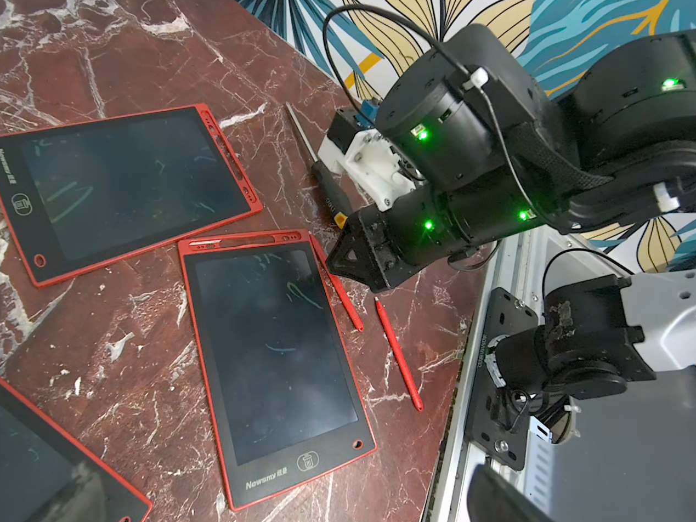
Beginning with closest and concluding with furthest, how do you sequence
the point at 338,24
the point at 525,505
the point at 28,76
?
1. the point at 525,505
2. the point at 28,76
3. the point at 338,24

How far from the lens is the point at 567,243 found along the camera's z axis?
26.18 inches

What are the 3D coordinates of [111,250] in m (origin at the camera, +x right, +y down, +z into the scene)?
(-0.211, -0.009, 0.297)

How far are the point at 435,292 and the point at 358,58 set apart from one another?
370 mm

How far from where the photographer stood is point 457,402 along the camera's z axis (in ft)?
1.396

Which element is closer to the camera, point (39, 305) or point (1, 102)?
point (39, 305)

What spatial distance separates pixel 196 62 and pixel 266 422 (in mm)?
406

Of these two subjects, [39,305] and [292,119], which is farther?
[292,119]

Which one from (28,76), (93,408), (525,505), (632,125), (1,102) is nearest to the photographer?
(525,505)

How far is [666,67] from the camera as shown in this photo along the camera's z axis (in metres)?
0.212

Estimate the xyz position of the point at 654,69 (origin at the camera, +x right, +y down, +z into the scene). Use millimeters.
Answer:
(146, -87, 213)

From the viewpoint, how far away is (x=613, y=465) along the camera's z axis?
19.51 inches

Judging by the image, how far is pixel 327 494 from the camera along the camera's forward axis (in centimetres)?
31.4

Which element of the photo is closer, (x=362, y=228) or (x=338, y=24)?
(x=362, y=228)

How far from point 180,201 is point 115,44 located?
0.209m

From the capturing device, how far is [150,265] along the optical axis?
312 mm

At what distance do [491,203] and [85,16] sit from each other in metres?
0.474

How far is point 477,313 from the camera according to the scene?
1.641 feet

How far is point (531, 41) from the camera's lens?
52.4cm

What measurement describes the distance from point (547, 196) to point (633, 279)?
0.180m

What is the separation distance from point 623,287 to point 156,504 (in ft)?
1.360

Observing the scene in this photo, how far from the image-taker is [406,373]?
1.323ft

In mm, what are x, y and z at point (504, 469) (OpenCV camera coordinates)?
(160, 206, 416)
